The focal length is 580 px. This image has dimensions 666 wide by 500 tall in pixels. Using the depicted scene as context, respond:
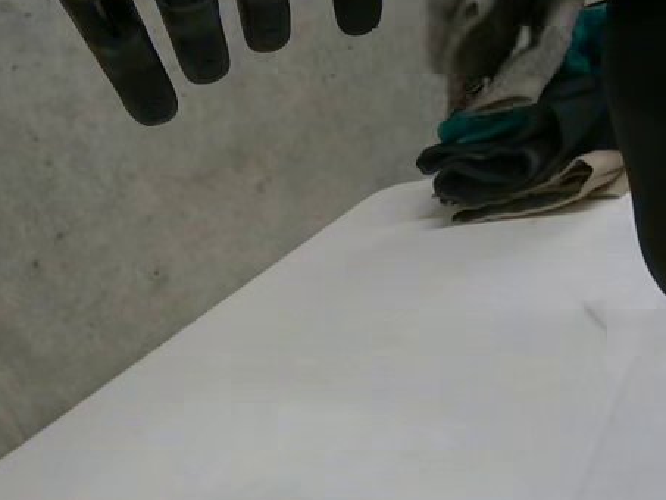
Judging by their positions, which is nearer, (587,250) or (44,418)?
(587,250)

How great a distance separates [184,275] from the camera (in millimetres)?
744

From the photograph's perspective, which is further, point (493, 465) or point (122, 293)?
point (122, 293)

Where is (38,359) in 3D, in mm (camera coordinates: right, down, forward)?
(-305, 114, 622)

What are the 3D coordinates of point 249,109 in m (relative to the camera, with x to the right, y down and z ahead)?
(-0.118, -0.200, 0.830)

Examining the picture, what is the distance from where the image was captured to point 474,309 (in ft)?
1.531

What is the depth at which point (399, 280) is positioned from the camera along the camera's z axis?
588 millimetres

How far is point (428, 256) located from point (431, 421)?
278mm

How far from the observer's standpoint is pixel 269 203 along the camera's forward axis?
33.39 inches

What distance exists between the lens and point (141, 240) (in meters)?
0.709

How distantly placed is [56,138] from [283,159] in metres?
0.317

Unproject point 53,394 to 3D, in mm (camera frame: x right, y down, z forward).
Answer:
(-294, 153, 630)

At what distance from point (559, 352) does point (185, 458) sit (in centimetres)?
28.1

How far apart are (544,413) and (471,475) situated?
0.058m

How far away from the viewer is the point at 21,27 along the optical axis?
0.628 m

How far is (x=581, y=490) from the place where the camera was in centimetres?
26.7

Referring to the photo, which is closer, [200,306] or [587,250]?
[587,250]

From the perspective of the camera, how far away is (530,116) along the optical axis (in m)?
0.571

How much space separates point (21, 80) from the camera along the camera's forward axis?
24.61 inches

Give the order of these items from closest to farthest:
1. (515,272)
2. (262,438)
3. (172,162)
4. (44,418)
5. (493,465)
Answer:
1. (493,465)
2. (262,438)
3. (515,272)
4. (44,418)
5. (172,162)

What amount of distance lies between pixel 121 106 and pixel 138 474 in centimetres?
43.7

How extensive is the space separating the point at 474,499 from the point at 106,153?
1.868 feet

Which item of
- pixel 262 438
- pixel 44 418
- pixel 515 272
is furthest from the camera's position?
pixel 44 418
